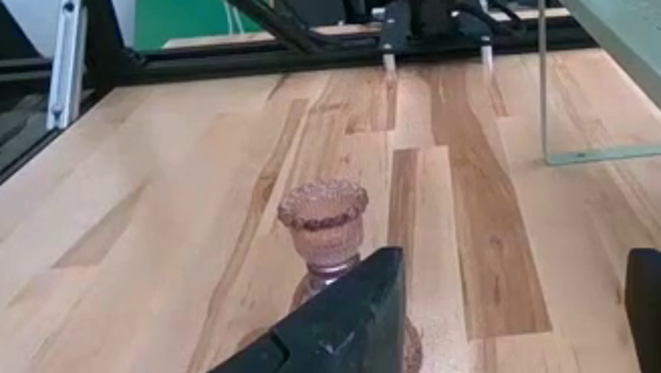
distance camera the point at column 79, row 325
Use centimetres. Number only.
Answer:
40.1
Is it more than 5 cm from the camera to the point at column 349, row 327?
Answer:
Yes.
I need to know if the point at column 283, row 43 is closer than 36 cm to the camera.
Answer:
No.
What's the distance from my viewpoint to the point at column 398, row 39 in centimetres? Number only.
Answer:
72.4
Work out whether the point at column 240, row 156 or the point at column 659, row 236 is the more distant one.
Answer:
point at column 240, row 156
